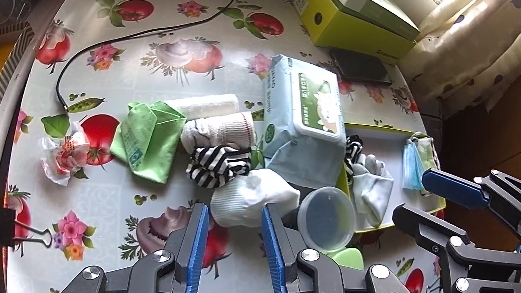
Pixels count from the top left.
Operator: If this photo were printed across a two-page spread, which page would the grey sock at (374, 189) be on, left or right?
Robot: right
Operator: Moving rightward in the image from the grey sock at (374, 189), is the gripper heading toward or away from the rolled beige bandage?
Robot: away from
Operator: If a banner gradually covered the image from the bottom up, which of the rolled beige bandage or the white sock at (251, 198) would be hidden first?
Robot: the white sock
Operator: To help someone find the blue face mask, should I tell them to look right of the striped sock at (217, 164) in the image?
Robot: yes
